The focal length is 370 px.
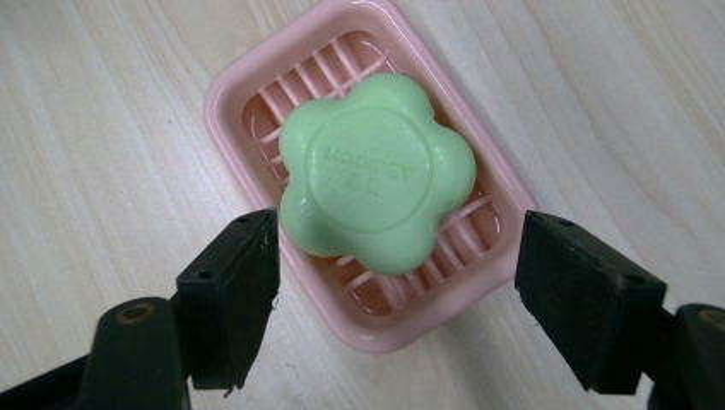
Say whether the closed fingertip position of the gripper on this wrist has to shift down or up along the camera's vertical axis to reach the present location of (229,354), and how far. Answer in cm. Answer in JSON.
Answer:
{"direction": "down", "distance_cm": 2.1}

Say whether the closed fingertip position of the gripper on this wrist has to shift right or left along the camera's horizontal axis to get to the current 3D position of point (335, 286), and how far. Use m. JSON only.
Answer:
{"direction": "left", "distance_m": 0.018}

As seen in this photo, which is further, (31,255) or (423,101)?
(31,255)

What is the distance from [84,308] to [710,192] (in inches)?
10.98

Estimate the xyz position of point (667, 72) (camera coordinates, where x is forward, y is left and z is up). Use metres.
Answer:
(0.153, -0.127, 0.055)

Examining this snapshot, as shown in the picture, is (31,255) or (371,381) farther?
(31,255)

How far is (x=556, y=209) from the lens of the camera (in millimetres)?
155

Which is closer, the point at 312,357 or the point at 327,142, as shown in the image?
the point at 327,142

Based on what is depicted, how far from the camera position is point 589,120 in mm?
156

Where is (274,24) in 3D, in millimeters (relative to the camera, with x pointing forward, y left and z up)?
(173, 41, 84)

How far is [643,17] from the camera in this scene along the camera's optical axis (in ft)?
0.51

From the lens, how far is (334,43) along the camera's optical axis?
0.15m

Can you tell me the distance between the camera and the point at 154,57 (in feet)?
0.59

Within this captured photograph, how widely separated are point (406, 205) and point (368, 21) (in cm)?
7.6

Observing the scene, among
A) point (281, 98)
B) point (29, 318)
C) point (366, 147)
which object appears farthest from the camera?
point (29, 318)

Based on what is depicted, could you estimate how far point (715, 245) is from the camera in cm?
14.7

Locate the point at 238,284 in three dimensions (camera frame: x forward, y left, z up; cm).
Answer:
(7.0, 2.3, -1.5)

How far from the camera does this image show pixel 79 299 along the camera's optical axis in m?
0.18

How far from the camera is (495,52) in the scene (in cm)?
16.1

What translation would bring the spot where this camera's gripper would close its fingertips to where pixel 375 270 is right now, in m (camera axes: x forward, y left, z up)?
(0.004, 0.005, -0.014)

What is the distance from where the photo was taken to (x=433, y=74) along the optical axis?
0.13 metres

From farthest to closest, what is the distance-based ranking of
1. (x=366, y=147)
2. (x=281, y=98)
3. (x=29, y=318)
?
1. (x=29, y=318)
2. (x=281, y=98)
3. (x=366, y=147)

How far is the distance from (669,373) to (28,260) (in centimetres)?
24.5

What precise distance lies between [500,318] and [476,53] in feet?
0.38

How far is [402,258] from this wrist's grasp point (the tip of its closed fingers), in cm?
1.1

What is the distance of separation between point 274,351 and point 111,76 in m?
0.15

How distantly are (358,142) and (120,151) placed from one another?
133 mm
